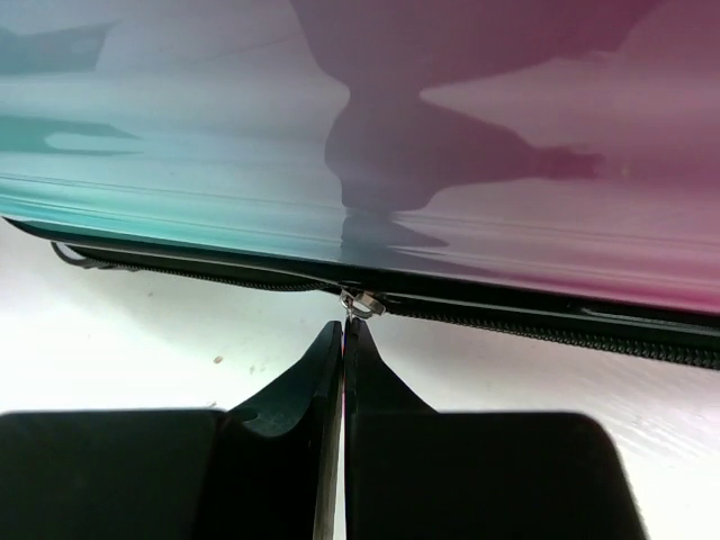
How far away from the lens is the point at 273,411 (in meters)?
0.077

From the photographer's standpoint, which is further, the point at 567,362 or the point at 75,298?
the point at 75,298

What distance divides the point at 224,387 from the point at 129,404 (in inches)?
2.86

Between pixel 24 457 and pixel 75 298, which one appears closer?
pixel 24 457

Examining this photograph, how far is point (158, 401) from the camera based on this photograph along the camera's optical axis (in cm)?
28.2

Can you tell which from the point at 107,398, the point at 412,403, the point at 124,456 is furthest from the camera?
the point at 107,398

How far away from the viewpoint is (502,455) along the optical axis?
0.031 m

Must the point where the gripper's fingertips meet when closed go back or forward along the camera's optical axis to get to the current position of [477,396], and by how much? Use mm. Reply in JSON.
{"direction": "forward", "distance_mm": 76}

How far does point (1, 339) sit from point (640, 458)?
1.391ft

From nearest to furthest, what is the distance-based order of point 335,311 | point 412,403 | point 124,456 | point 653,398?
point 124,456
point 412,403
point 653,398
point 335,311

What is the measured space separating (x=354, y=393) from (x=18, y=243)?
0.379m

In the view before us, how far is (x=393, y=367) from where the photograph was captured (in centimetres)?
24.1

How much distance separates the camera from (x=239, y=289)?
0.913 ft

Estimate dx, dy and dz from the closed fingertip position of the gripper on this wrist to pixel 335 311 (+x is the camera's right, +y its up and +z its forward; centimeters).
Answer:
(-1.0, -0.3, 10.8)

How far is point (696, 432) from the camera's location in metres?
0.195

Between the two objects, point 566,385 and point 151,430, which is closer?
point 151,430

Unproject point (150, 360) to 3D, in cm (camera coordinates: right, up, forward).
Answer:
(-13.9, -5.7, 29.0)

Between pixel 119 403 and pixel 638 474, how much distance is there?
0.983 feet

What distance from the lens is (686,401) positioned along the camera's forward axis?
0.198 m

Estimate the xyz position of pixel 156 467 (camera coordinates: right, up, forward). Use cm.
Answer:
(-1.4, -1.4, 3.1)

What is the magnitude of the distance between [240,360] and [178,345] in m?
0.047

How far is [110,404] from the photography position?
0.962 ft

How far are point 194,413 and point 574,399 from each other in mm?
217

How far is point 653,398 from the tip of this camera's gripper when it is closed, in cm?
15.3

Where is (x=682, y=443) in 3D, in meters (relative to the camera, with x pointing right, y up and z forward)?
(0.142, -0.076, 0.196)

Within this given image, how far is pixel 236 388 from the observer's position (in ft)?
0.877

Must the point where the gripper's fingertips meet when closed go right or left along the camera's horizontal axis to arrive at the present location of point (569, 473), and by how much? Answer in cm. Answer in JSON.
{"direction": "right", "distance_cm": 2.0}
